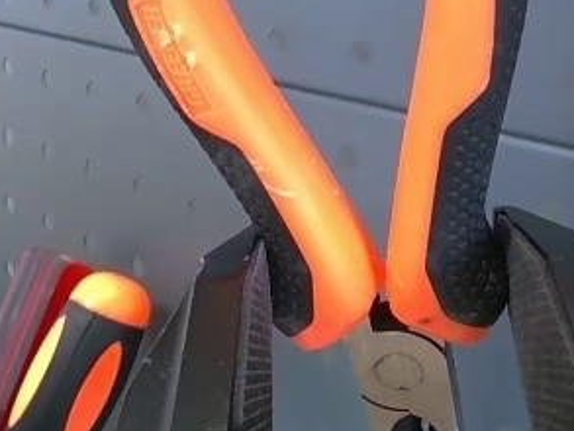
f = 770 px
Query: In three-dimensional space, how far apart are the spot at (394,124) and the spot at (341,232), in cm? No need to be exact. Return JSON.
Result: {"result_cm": 6}
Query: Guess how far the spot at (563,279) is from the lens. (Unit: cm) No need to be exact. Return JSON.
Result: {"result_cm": 9}
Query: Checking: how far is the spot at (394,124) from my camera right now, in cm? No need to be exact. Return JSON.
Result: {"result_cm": 16}
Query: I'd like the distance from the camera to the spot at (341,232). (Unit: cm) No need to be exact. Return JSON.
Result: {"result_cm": 10}
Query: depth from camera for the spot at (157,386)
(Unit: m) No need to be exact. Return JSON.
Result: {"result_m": 0.08}
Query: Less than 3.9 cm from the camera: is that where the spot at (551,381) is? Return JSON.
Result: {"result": false}
